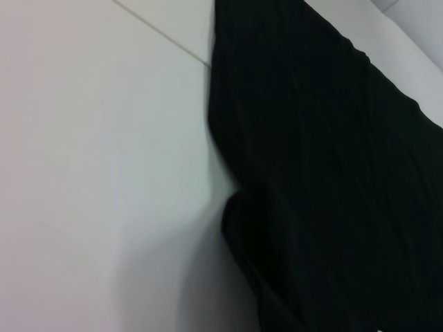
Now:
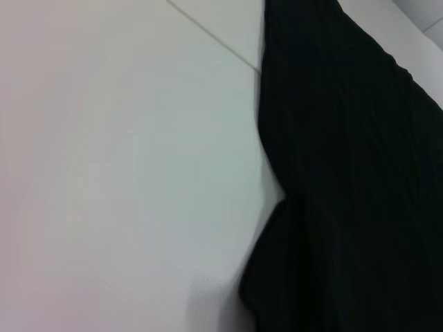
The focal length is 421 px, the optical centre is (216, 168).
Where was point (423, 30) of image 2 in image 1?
[383, 10]
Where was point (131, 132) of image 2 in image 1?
[70, 137]
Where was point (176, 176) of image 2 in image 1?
[119, 178]
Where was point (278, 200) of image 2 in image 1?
[228, 193]
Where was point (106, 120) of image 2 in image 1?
[43, 127]
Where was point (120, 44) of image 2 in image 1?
[58, 47]
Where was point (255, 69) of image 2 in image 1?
[205, 63]
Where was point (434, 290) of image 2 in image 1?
[386, 268]
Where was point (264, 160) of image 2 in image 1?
[213, 155]
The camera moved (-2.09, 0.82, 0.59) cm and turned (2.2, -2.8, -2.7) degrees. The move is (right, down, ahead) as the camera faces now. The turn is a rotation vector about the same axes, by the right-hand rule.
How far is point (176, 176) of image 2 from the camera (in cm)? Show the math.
Match in image 1: (119, 178)
Lens distortion: small
With the camera's turn undone = (119, 178) rotated by (-2.2, 2.8, 2.7) degrees = (140, 190)
Shift in x = 140 - 176 = -36 px
Pixels from centre = 140 - 216 = -76 px
Depth = (focal length * move right - pixels from centre * move ahead) / shift = (421 * (-2.09) - (-76) * 0.59) / (-36) = (-879.89 - (-44.84)) / (-36) = -835.05 / (-36) = 23.2 cm
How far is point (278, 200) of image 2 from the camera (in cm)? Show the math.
Match in image 1: (228, 193)
Lens distortion: small
With the camera's turn undone = (228, 193) rotated by (-2.2, 2.8, 2.7) degrees = (247, 210)
Shift in x = 247 - 278 = -31 px
Pixels from centre = 247 - 216 = 31 px
Depth = (focal length * move right - pixels from centre * move ahead) / shift = (421 * (-2.09) - 31 * 0.59) / (-31) = (-879.89 - 18.29) / (-31) = -898.18 / (-31) = 29.0 cm
